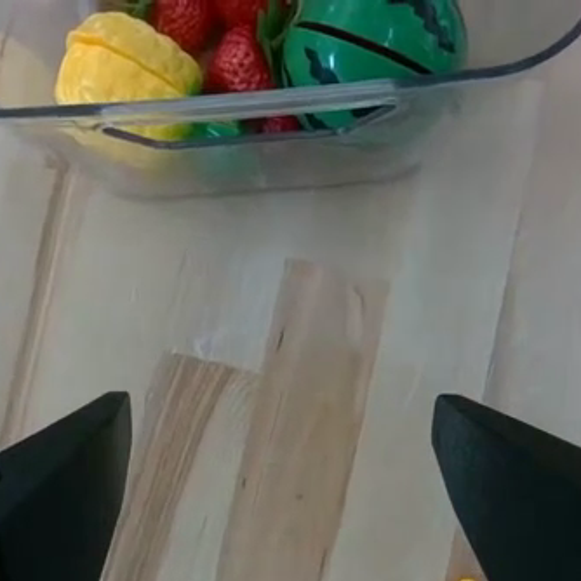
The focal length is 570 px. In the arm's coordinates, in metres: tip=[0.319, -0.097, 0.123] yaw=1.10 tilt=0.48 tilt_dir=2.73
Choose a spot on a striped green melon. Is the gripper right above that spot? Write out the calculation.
Striped green melon: at (369, 42)
Spot straight below the gripper: (268, 405)
Error right in the picture ≈ 0.031 m
Error up in the picture ≈ 0.111 m
Picture right, in the arm's axes = (cos(yaw), sin(yaw)) = (cos(1.10), sin(1.10)) = (0.454, 0.891)
Picture up, in the arm's axes = (-sin(yaw), cos(yaw)) = (-0.891, 0.454)
Move = error right · picture right + error up · picture up = 0.031 · (0.454, 0.891) + 0.111 · (-0.891, 0.454) = (-0.085, 0.078) m
Target = tip + move = (0.319, -0.097) + (-0.085, 0.078) = (0.234, -0.019) m
Length of the move = √((-0.085)² + 0.078²) = 0.115 m
Lined up (within 0.02 m)? 0.115 ≥ 0.02, so no
